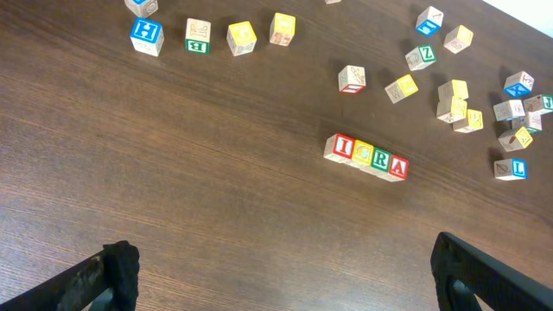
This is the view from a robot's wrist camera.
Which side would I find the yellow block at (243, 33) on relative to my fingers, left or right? left
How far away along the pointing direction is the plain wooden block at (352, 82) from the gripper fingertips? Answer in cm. 35.0 cm
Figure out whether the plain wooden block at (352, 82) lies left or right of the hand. right
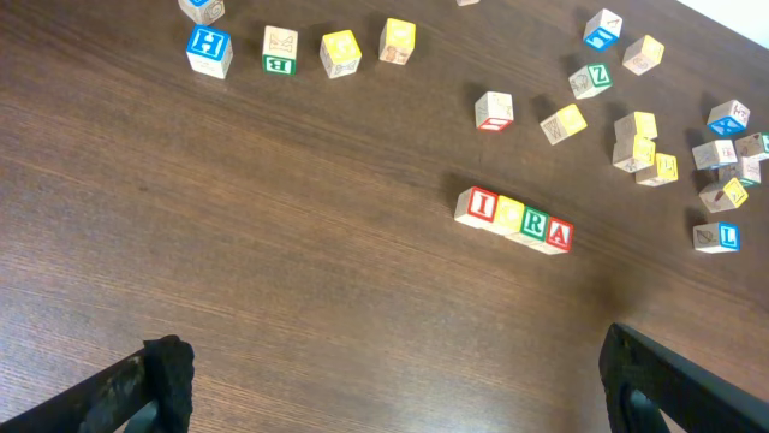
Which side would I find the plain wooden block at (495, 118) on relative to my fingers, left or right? right
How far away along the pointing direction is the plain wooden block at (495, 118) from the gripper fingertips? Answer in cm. 34.9 cm
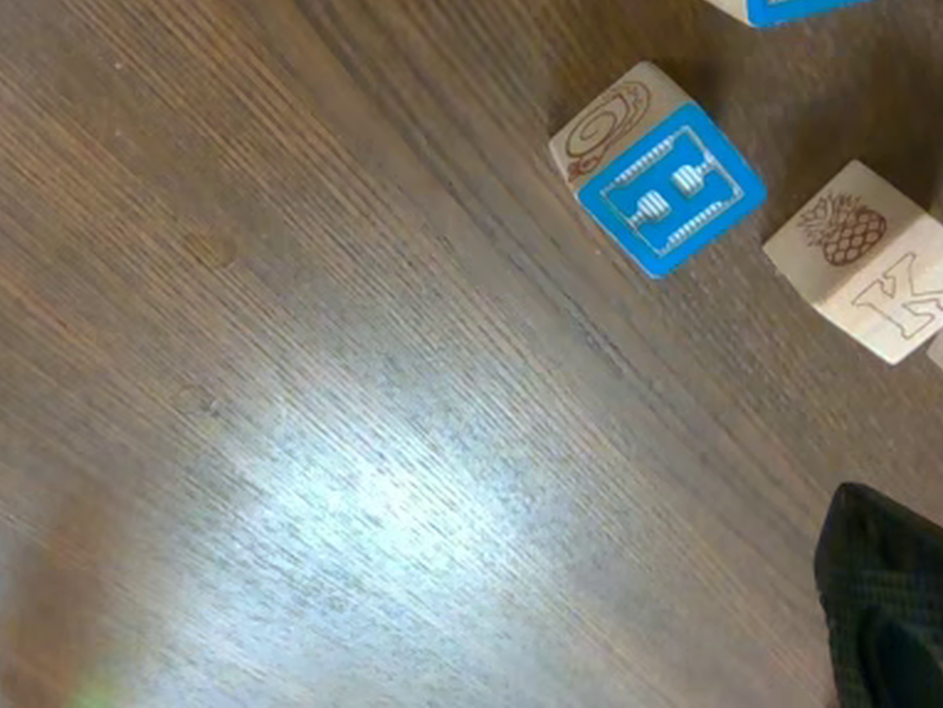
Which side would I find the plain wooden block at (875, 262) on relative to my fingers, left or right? right
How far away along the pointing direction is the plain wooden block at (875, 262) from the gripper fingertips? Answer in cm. 8.6 cm
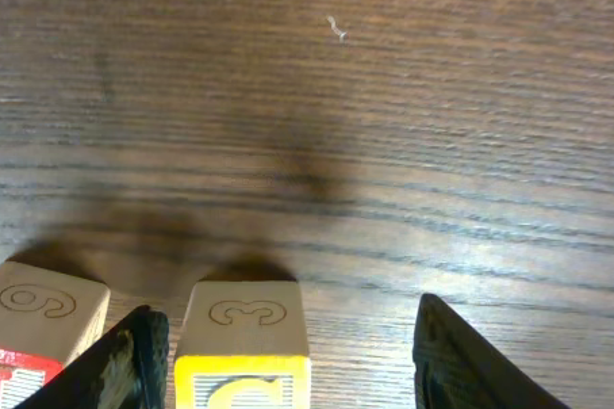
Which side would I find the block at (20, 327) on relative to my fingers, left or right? left
